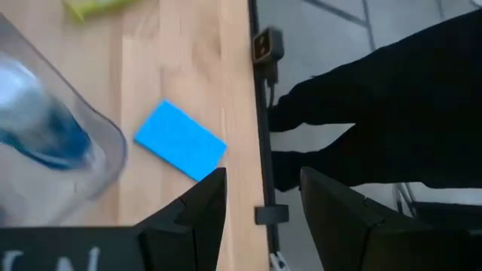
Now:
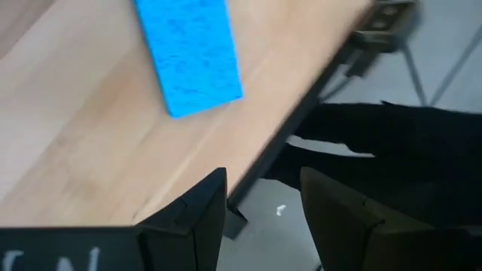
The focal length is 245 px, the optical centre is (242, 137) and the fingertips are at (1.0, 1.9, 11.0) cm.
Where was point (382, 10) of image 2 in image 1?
[259, 42]
